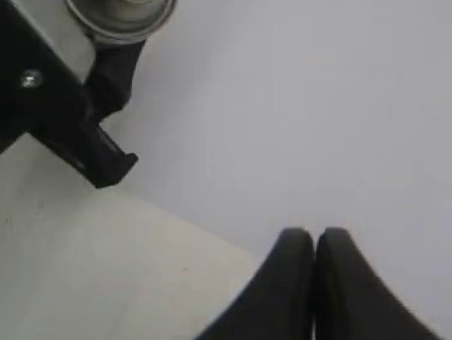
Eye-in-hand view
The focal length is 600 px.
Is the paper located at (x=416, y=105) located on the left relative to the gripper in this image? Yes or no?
no
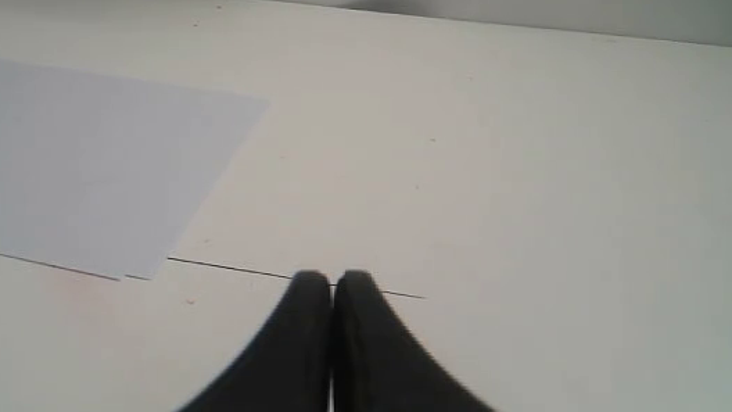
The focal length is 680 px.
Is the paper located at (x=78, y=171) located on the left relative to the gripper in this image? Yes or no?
yes
